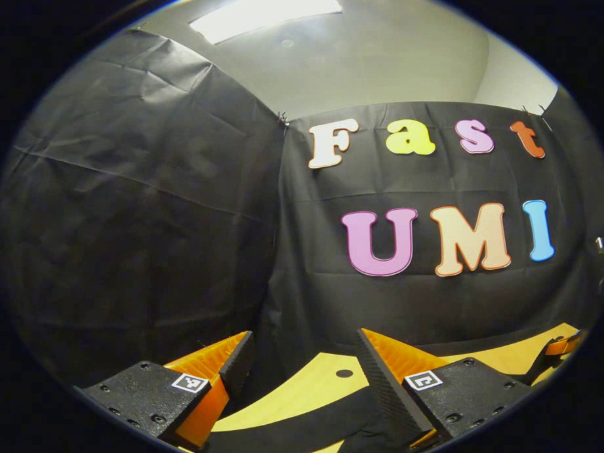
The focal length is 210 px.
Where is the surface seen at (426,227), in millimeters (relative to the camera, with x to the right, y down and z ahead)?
(471, 0, 686)

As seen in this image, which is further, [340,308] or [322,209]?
[322,209]

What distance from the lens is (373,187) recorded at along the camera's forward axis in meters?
0.830

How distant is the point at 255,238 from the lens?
0.821m

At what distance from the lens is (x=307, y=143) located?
1062mm

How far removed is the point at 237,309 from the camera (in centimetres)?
65.9

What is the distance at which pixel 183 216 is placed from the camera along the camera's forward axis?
1.632 ft

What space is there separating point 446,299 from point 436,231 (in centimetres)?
30.1

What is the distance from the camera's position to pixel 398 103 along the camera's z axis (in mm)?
846

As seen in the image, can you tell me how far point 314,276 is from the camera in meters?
0.888

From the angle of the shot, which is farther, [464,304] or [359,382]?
[464,304]

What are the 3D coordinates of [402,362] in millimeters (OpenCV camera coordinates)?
(56, 86, 82)

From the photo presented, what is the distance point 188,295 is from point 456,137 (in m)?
1.218

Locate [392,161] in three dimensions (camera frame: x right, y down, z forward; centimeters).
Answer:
(39.4, -32.5, 80.8)

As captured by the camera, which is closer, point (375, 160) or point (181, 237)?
point (181, 237)

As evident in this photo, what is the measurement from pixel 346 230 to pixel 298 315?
19.32 inches

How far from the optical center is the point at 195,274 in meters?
0.508

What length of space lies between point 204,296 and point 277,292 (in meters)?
0.422

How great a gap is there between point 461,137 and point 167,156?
1126mm

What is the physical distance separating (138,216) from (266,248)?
59.4 cm

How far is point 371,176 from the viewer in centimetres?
84.3
